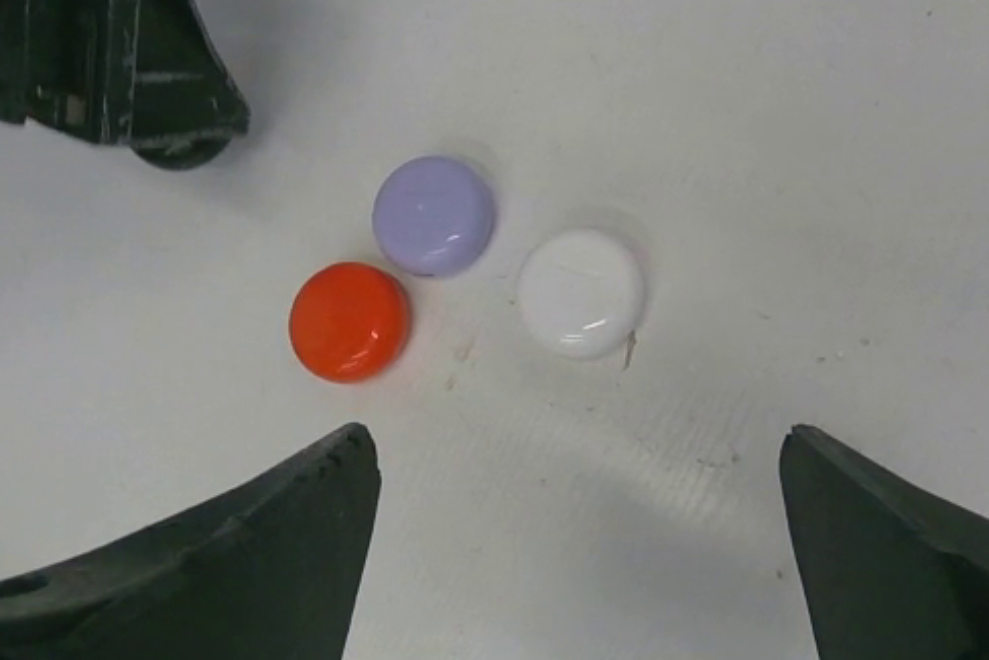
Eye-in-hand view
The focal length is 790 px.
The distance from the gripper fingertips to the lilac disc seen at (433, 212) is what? The gap is 187 millimetres.
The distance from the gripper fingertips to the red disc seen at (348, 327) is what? The gap is 187 millimetres.
